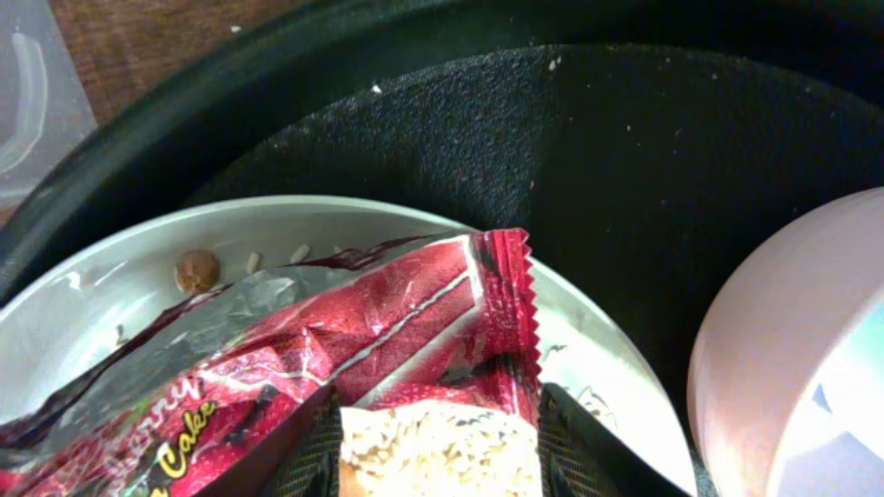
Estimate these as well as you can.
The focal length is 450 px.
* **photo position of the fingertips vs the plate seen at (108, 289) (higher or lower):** lower
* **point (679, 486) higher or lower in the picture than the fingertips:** lower
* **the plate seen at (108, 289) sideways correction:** 7.9 cm to the left
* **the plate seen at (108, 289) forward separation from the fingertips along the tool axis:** 2.0 cm
